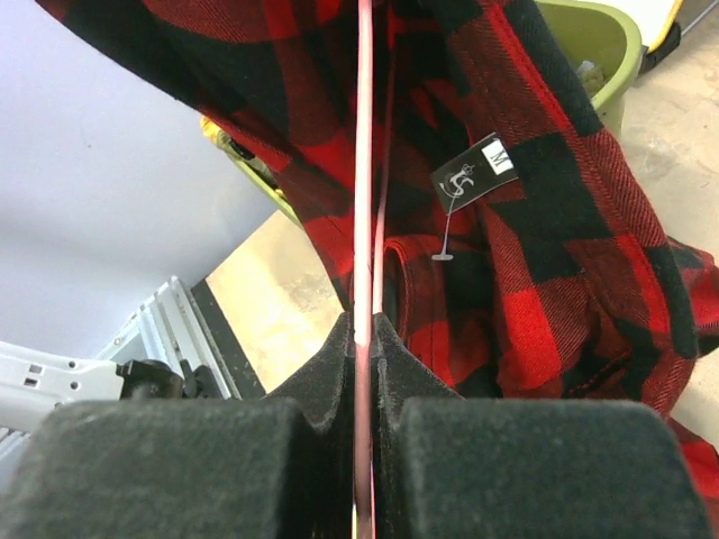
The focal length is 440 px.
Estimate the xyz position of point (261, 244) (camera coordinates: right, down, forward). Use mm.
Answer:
(-156, -46, 650)

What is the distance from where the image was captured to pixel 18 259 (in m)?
0.551

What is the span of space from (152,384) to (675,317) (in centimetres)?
40.5

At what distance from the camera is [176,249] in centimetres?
66.5

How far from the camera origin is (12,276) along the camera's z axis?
0.558 m

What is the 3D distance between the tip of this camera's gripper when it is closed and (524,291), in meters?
0.064

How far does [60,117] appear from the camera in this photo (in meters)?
0.498

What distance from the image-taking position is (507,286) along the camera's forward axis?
17.1 centimetres

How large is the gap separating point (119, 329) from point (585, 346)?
0.698 metres

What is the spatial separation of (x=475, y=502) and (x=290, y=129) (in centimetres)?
14.8

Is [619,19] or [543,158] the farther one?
[619,19]

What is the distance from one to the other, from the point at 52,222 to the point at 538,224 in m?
0.608

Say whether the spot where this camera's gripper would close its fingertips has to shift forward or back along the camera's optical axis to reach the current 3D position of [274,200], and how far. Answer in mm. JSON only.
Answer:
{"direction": "forward", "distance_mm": 242}

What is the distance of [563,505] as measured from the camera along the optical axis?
0.098ft

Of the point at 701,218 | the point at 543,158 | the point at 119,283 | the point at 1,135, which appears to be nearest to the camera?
the point at 543,158

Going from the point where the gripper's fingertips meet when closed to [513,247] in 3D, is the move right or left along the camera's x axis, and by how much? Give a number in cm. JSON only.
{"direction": "right", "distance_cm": 5.6}

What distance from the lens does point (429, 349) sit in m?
0.212

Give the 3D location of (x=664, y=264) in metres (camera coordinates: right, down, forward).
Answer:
(0.087, -0.003, 0.127)

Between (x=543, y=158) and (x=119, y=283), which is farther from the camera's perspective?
(x=119, y=283)

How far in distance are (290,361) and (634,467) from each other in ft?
1.639

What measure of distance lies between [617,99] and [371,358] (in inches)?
11.23

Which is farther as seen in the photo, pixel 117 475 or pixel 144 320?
pixel 144 320

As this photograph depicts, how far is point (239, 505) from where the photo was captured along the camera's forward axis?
30 millimetres

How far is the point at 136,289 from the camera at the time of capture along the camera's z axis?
2.176 feet

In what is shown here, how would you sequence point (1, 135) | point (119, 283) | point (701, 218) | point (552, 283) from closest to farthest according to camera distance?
point (552, 283)
point (701, 218)
point (1, 135)
point (119, 283)

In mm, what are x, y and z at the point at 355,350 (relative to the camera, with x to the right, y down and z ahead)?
(-3, 19, 108)

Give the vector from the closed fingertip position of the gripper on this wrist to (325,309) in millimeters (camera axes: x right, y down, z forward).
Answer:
(-49, 25, 378)
